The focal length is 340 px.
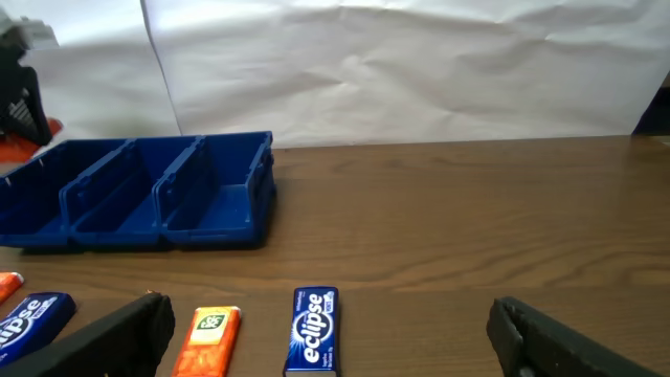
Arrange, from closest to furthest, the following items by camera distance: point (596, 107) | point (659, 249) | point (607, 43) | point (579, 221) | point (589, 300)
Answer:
point (589, 300) → point (659, 249) → point (579, 221) → point (607, 43) → point (596, 107)

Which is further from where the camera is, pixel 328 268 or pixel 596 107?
pixel 596 107

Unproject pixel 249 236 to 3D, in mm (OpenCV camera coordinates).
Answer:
(-87, 47, 360)

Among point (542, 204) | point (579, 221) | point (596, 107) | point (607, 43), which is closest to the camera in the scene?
point (579, 221)

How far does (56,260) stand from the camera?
0.385 metres

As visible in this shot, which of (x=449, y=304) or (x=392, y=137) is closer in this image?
(x=449, y=304)

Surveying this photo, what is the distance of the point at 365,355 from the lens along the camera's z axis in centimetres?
26.6

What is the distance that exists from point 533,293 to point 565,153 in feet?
1.138

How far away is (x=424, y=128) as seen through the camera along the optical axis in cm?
59.2

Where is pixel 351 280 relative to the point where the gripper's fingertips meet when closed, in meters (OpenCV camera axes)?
(0.018, 0.056, 0.237)

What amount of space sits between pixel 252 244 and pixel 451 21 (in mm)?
427

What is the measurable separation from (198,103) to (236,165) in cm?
16.3

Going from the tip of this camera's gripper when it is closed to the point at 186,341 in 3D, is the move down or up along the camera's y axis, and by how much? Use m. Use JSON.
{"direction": "down", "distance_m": 0.085}

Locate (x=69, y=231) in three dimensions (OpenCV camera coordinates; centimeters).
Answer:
(-27.9, 4.3, 36.0)

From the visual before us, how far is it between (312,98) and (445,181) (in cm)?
25.0

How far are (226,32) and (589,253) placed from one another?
548mm

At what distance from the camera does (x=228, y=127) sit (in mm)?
594

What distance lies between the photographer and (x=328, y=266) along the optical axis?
0.356 meters

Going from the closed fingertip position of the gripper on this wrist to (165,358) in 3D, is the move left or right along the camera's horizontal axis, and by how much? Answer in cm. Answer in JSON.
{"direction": "left", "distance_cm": 4.3}

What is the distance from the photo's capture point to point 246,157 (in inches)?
19.11

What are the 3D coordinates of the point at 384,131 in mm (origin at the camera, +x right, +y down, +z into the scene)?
(90, -105, 595)

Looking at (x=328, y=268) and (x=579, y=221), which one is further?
(x=579, y=221)

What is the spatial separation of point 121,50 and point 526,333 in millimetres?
642

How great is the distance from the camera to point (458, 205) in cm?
43.9

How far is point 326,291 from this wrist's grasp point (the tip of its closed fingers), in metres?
0.203

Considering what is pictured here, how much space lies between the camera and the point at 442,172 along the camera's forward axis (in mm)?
518

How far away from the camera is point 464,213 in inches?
16.72
